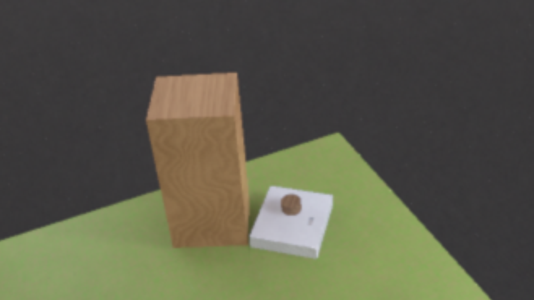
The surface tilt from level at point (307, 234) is 1 deg.
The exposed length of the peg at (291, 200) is 17 millimeters.
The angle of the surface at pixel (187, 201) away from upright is 0 deg.
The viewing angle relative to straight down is 51 deg.
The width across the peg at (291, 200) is 32 millimeters.
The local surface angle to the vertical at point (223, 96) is 90 deg.
